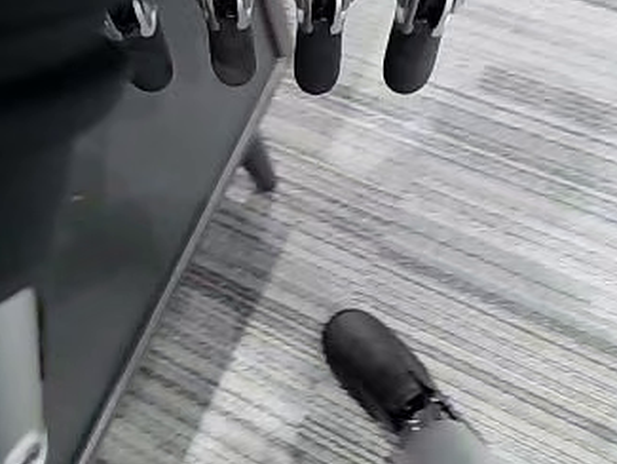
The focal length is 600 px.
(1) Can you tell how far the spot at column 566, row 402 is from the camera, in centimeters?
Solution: 53 cm
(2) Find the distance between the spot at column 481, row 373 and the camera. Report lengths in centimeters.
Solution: 54 cm
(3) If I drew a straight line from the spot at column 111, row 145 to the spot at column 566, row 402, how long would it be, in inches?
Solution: 18 in
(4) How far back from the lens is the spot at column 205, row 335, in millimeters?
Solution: 571 mm
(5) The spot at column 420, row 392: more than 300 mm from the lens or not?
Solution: yes
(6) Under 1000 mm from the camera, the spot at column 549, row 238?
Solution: yes
